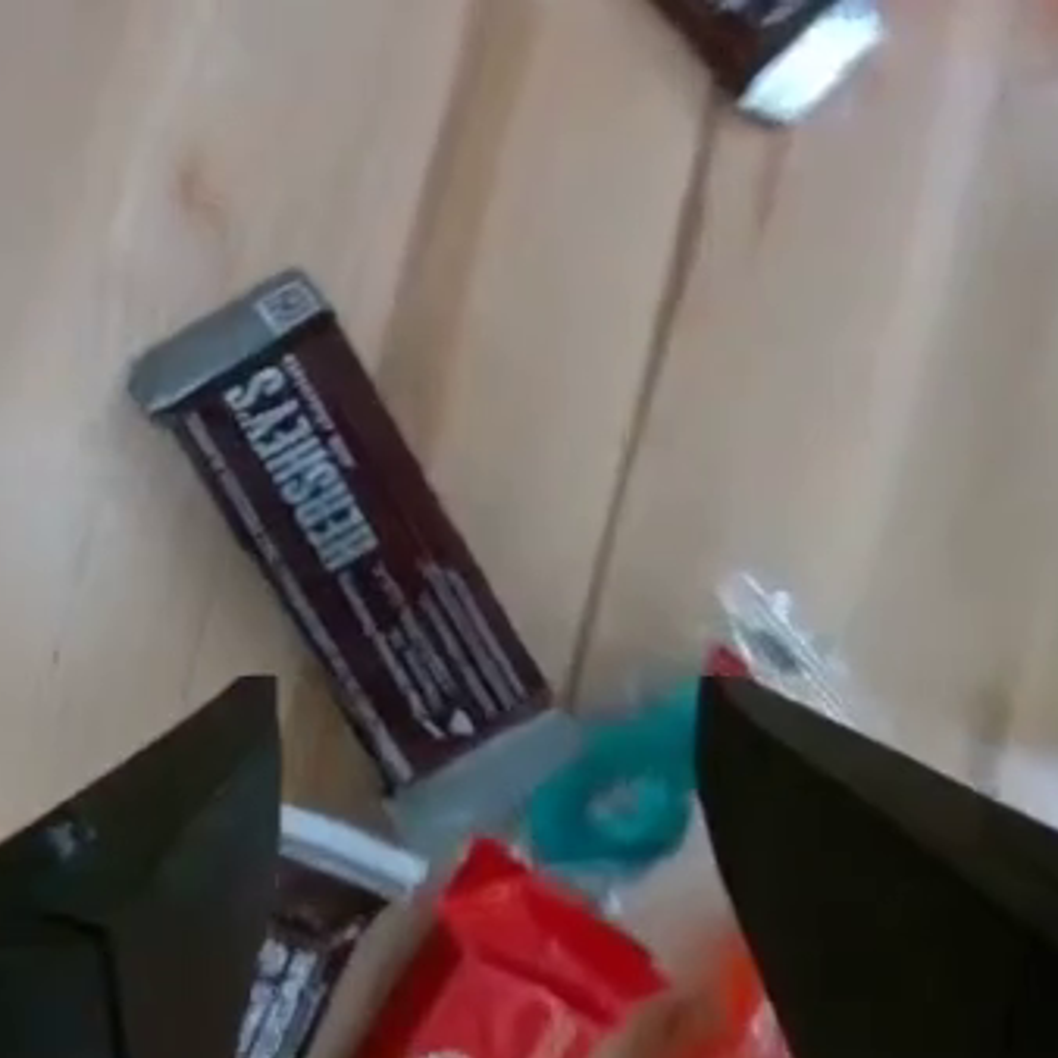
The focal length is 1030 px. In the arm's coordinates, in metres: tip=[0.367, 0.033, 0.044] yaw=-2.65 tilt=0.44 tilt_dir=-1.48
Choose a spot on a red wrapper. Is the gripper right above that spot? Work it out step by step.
Red wrapper: at (489, 978)
Where the gripper would land: (434, 693)
Gap right in the image: about 0.009 m
Gap up in the image: about -0.043 m
Image right, in the arm's axes = (cos(yaw), sin(yaw)) = (cos(-2.65), sin(-2.65)) = (-0.882, -0.472)
Image up, in the arm's axes = (-sin(yaw), cos(yaw)) = (0.472, -0.882)
Move = gap right * image right + gap up * image up = 0.009 * (-0.882, -0.472) + (-0.043) * (0.472, -0.882) = (-0.028, 0.034) m
New position = tip + move = (0.367, 0.033) + (-0.028, 0.034) = (0.339, 0.067) m
Distance to move = sqrt((-0.028)^2 + 0.034^2) = 0.044 m
Lined up (within 0.02 m)? 0.044 >= 0.02, so no
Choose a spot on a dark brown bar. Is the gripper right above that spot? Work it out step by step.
Dark brown bar: at (349, 571)
Where the gripper would land: (434, 693)
Gap right in the image: about -0.013 m
Gap up in the image: about 0.018 m
Image right, in the arm's axes = (cos(yaw), sin(yaw)) = (cos(-2.65), sin(-2.65)) = (-0.882, -0.472)
Image up, in the arm's axes = (-sin(yaw), cos(yaw)) = (0.472, -0.882)
Move = gap right * image right + gap up * image up = -0.013 * (-0.882, -0.472) + 0.018 * (0.472, -0.882) = (0.020, -0.010) m
New position = tip + move = (0.367, 0.033) + (0.020, -0.010) = (0.387, 0.023) m
Distance to move = sqrt(0.020^2 + (-0.010)^2) = 0.022 m
Lined up (within 0.02 m)? 0.022 >= 0.02, so no
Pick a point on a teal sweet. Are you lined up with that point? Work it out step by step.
Teal sweet: at (630, 780)
Where the gripper would land: (434, 693)
Gap right in the image: about 0.033 m
Gap up in the image: about -0.014 m
Image right, in the arm's axes = (cos(yaw), sin(yaw)) = (cos(-2.65), sin(-2.65)) = (-0.882, -0.472)
Image up, in the arm's axes = (-sin(yaw), cos(yaw)) = (0.472, -0.882)
Move = gap right * image right + gap up * image up = 0.033 * (-0.882, -0.472) + (-0.014) * (0.472, -0.882) = (-0.036, -0.003) m
New position = tip + move = (0.367, 0.033) + (-0.036, -0.003) = (0.331, 0.030) m
Distance to move = sqrt((-0.036)^2 + (-0.003)^2) = 0.036 m
Lined up (within 0.02 m)? 0.036 >= 0.02, so no
